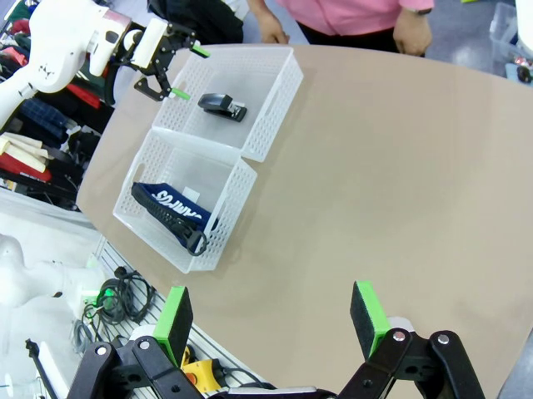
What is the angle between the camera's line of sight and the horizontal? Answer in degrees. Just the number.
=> 56
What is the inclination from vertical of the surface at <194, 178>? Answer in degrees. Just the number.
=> 89
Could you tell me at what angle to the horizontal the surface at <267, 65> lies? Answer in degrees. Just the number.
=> 82
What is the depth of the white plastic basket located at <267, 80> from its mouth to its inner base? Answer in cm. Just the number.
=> 7
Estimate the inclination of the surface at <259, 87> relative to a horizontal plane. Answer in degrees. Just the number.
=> 1
